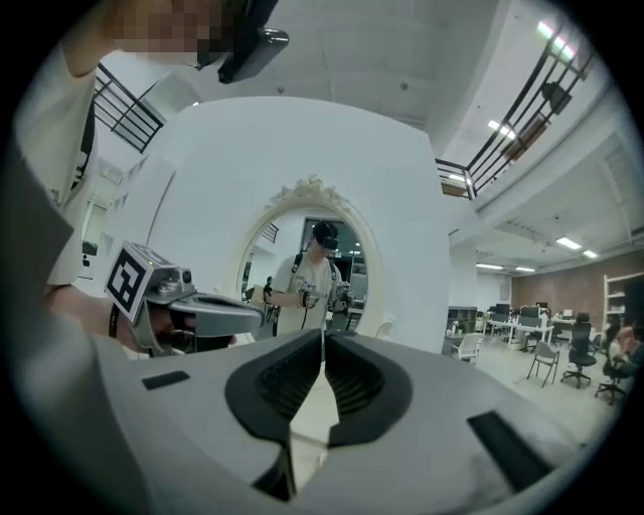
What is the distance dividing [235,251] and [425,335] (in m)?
0.706

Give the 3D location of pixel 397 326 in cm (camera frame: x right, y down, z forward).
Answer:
(22.1, 21.0, 38.7)

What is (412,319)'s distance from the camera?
394 mm

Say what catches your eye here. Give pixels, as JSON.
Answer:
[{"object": "mirror", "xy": [311, 262]}]

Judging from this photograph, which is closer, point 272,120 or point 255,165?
point 255,165

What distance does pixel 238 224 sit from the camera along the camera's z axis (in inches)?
21.66

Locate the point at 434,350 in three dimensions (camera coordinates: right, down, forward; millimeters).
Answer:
(369, 317, 379)

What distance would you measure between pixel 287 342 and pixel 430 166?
2.564 feet

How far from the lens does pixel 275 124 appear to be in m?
0.691

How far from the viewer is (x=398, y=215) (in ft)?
1.514

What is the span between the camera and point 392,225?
17.83 inches

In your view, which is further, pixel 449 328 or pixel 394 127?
pixel 449 328

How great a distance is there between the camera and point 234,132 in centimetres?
76.3

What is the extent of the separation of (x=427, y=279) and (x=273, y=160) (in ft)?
2.507

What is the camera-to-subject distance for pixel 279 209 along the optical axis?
53.3 centimetres

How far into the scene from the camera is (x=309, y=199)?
0.510m

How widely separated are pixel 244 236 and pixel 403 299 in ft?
1.883

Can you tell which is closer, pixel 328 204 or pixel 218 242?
pixel 328 204
